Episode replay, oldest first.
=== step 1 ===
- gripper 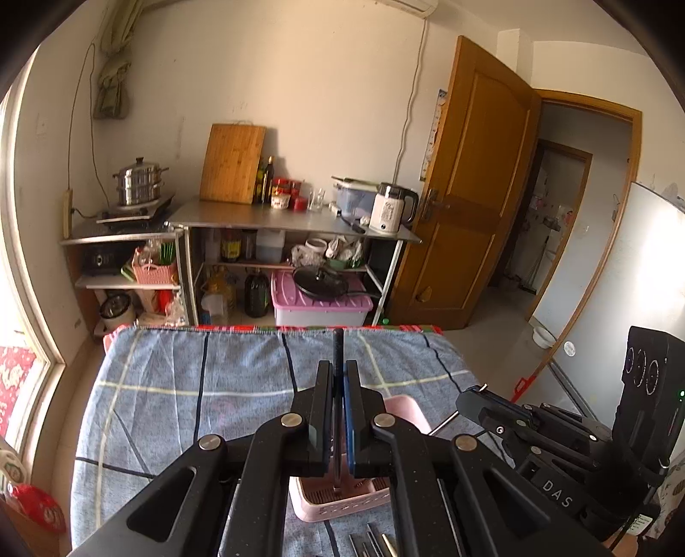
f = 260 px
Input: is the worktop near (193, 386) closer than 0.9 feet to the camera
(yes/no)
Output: No
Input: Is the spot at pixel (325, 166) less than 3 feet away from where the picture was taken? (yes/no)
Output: No
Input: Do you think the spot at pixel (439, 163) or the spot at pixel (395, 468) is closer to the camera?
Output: spot at pixel (395, 468)
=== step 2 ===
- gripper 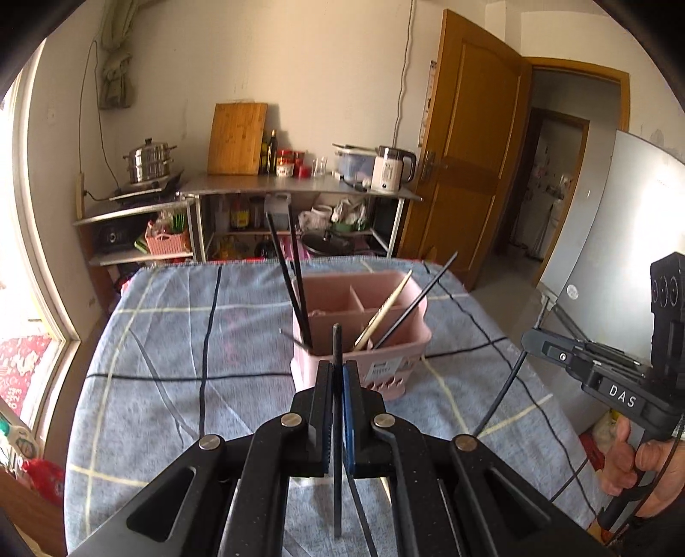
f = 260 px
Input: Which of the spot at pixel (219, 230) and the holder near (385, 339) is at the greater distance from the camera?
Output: spot at pixel (219, 230)
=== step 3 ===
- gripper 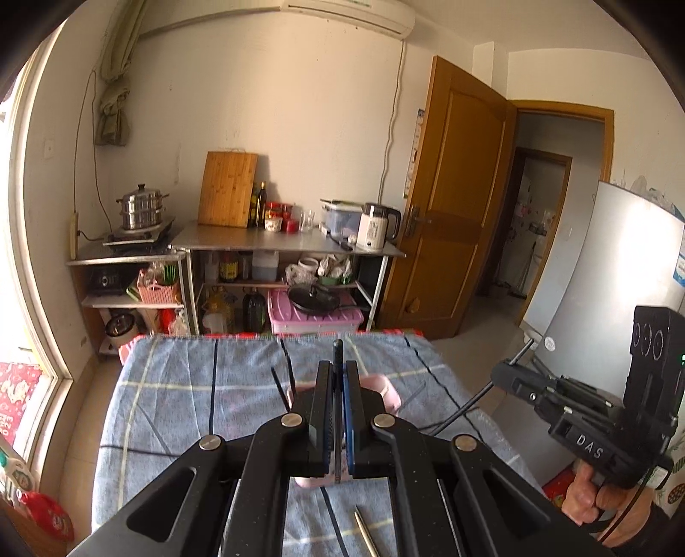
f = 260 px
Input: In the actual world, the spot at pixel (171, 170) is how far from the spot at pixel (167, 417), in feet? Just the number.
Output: 4.8
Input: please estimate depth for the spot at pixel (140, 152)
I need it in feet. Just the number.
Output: 3.4
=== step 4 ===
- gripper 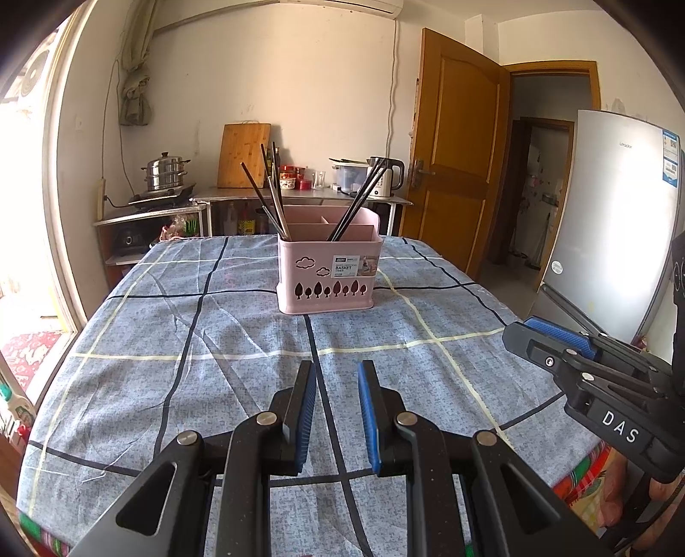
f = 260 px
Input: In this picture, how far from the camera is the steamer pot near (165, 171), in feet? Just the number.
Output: 3.6
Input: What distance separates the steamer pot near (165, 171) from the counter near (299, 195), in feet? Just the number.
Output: 2.6
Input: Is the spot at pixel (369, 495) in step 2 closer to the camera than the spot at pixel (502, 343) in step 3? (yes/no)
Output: Yes
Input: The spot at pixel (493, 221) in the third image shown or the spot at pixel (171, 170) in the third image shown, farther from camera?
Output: spot at pixel (493, 221) in the third image shown
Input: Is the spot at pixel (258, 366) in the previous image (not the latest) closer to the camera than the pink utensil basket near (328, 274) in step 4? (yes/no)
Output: No
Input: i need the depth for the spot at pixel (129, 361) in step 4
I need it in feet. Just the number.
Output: 0.8
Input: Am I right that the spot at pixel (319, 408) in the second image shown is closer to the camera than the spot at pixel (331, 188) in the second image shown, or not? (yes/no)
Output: Yes
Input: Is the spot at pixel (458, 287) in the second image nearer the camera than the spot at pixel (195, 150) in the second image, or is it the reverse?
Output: spot at pixel (458, 287) in the second image
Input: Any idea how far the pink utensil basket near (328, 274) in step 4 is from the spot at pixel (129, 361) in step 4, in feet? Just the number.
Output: 1.0
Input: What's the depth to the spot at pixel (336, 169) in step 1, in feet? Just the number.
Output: 4.6
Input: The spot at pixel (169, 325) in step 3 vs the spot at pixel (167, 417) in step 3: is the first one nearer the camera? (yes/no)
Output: No
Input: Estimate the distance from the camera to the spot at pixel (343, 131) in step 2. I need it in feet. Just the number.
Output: 4.5
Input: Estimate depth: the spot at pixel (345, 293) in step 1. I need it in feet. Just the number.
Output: 4.6
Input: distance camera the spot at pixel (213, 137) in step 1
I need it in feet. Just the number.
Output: 3.6
